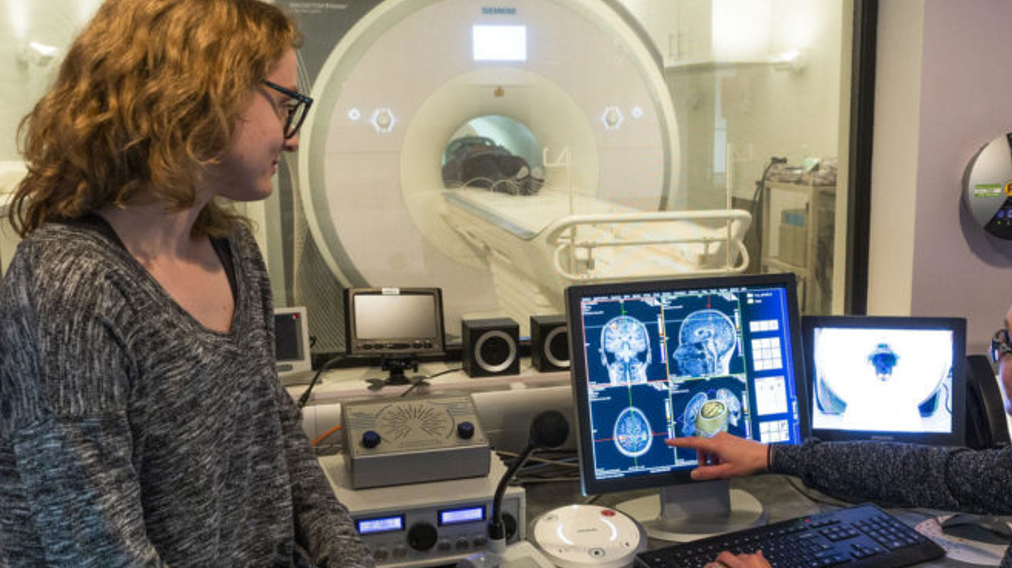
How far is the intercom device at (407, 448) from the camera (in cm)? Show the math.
Endpoints: (342, 452), (486, 437)
Physical size ≈ 23.0 cm
Size in the image = √((486 − 342)² + (452 − 437)²) = 145 px
Focal length ≈ 1010 px
Distance = focal length × physical size ÷ size in the image = 1010 × 23.0 ÷ 145 = 160.2 cm
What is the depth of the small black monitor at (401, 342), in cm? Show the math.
Endpoints: (345, 334), (445, 334)
Physical size ≈ 20.4 cm
Size in the image = 445 − 345 = 100 px
Distance = focal length × physical size ÷ size in the image = 1010 × 20.4 ÷ 100 = 206.0 cm
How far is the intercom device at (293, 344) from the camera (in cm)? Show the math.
Endpoints: (291, 307), (294, 380)
Physical size ≈ 14.5 cm
Size in the image = √((294 − 291)² + (380 − 307)²) = 73 px
Distance = focal length × physical size ÷ size in the image = 1010 × 14.5 ÷ 73 = 200.6 cm
